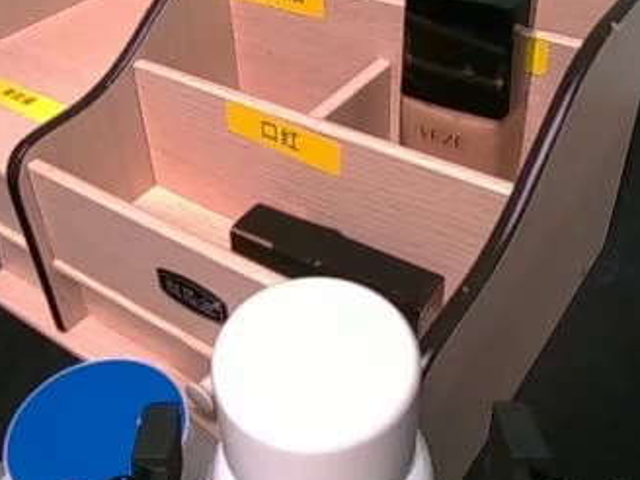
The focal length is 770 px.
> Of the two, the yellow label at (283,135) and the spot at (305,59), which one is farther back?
The spot at (305,59).
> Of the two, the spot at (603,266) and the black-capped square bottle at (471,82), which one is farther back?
The spot at (603,266).
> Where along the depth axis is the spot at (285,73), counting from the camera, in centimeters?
33.4 cm.
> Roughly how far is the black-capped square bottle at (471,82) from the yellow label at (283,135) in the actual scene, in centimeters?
6.6 cm.
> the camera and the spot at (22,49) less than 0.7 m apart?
Yes.
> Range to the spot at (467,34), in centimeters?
23.7 cm.
